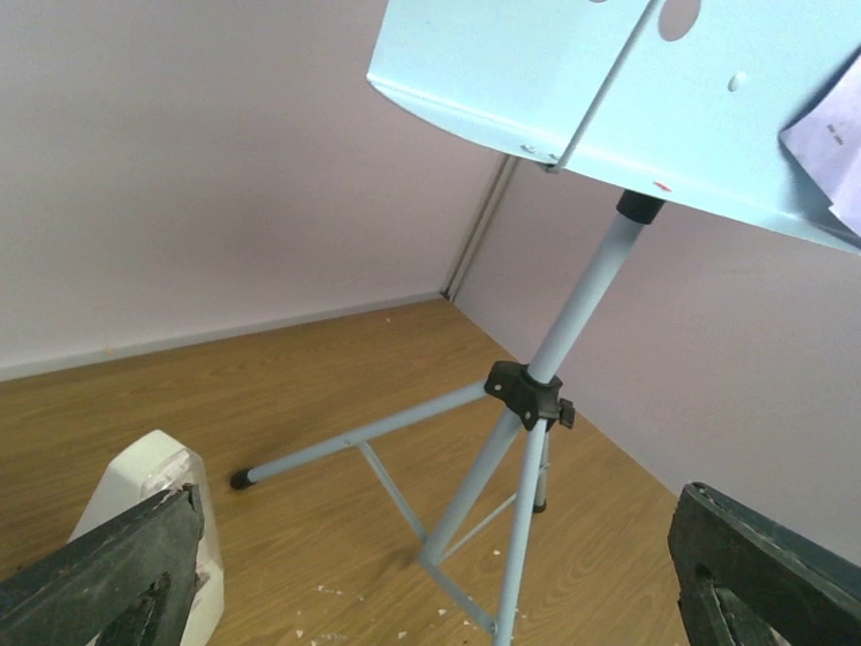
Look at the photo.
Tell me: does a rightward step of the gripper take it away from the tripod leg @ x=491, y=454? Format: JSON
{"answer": false}
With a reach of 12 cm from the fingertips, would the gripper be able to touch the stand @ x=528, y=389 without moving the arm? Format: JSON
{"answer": false}
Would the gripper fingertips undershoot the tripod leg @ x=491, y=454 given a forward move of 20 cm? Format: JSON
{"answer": true}
